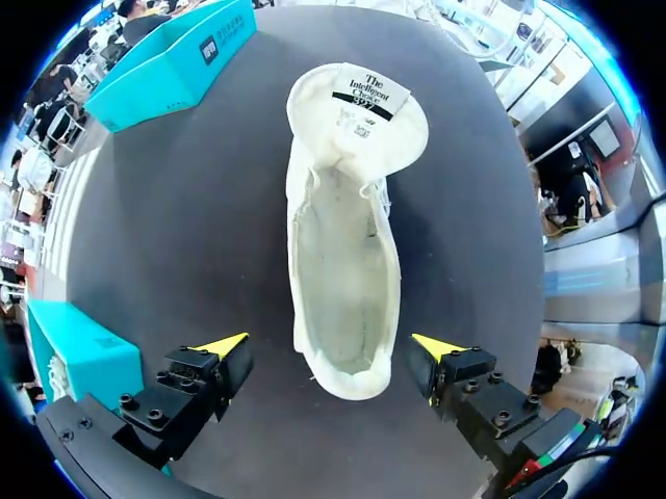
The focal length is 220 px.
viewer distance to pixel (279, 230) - 10 in.
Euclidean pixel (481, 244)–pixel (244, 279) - 12 in.
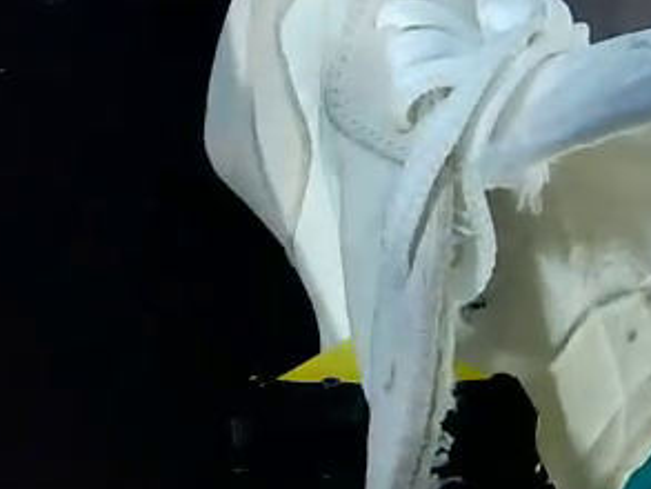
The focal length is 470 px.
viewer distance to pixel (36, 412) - 5 in.
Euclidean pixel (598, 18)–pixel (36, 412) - 17 in.
